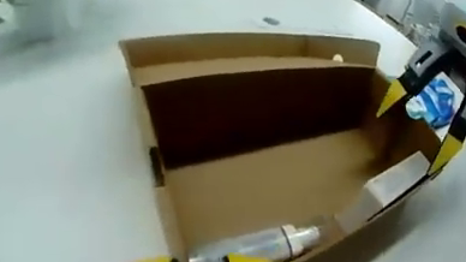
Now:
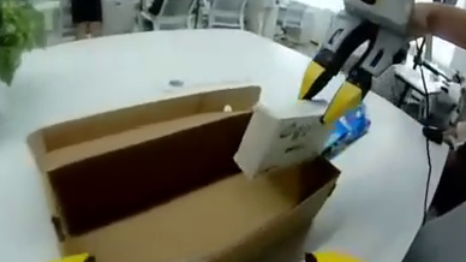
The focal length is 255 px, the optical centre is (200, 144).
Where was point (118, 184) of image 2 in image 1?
[224, 115]
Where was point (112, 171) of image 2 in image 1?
[222, 98]
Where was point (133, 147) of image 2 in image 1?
[254, 73]
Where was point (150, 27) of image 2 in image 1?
out of view
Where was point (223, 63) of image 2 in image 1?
[317, 12]
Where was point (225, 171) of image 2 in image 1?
[330, 124]
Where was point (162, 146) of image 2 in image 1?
[283, 79]
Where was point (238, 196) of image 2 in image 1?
[343, 155]
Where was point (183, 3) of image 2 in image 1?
out of view
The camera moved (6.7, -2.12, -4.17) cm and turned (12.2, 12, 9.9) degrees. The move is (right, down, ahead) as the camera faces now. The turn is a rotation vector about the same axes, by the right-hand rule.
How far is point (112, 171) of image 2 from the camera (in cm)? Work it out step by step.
In image 1: (222, 98)
Lens distortion: too large to triangulate
Depth by eye ~ 26.9 cm
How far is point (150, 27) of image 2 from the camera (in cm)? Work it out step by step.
In image 1: out of view, so can't triangulate
Depth by eye ~ 257.3 cm
